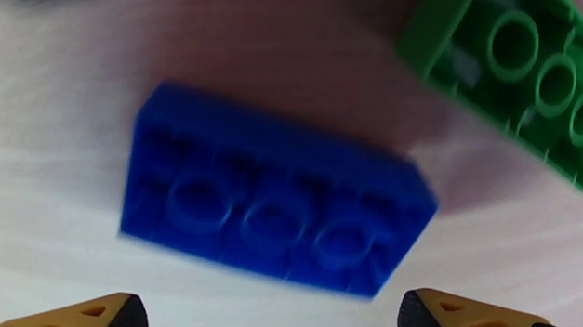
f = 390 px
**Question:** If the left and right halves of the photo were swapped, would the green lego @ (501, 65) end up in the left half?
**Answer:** Yes.

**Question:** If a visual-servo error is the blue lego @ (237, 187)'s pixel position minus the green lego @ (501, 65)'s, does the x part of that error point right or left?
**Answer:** Left.

